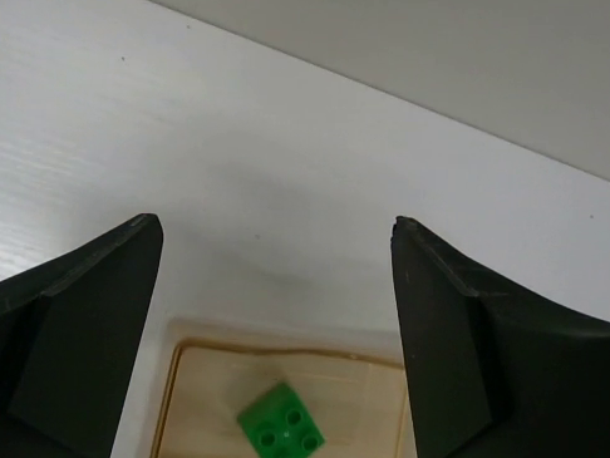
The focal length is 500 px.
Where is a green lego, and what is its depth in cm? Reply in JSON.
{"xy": [278, 426], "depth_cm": 24.9}
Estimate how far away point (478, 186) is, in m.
0.32
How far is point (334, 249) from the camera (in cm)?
28.4
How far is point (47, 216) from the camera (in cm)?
23.7
